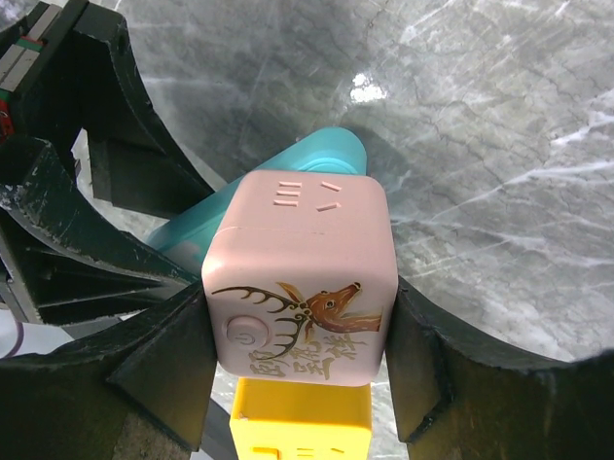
What is the distance between the spot at (x=411, y=201) and the spot at (x=271, y=333), measured point to point (centimetres)? Return JSON. -> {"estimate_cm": 10.6}
What is the distance between the spot at (x=508, y=292) and the spot at (x=381, y=312), measured point to point (centimetres)? Return JSON. -> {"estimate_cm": 11.2}
What is the distance between the spot at (x=418, y=190) and the spot at (x=224, y=408), measured point to point (centimetres)? Return JSON. -> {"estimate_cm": 33.1}
